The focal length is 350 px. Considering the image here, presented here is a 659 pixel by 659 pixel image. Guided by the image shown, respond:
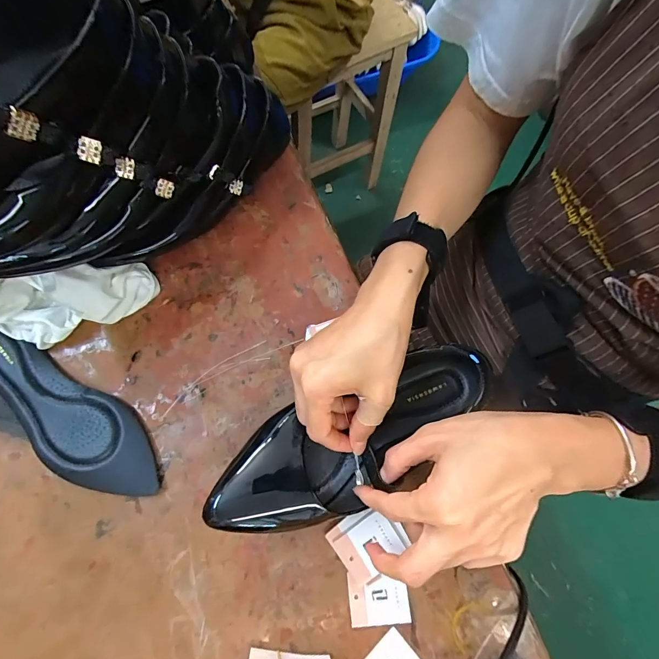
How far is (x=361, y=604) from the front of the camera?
0.292m

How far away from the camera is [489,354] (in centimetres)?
37.3

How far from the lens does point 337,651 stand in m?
0.283

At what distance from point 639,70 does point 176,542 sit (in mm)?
448

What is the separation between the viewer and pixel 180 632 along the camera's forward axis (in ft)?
0.917

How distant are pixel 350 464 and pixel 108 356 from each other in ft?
0.855

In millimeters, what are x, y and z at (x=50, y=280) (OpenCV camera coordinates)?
(-256, -44, 306)

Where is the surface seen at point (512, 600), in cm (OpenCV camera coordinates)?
(15.3, 22.9, 30.1)

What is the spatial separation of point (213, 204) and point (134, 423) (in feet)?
0.765

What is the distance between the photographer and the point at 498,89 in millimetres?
280

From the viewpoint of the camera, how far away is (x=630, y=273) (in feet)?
0.769

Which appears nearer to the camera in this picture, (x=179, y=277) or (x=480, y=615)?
(x=480, y=615)

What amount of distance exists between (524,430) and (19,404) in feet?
1.387

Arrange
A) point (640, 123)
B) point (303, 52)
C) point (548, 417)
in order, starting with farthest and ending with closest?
point (303, 52)
point (548, 417)
point (640, 123)

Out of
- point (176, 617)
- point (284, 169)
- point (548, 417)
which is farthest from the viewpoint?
point (284, 169)

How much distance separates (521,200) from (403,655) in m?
0.423

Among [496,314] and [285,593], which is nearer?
[285,593]

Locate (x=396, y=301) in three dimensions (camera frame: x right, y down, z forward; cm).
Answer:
(4.7, -2.0, 25.3)

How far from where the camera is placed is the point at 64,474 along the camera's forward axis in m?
0.298

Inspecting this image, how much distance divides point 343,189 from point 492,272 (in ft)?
3.224

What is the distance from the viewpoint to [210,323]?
1.164ft

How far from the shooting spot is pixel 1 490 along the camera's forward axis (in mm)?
299

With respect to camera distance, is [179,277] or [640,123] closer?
[640,123]
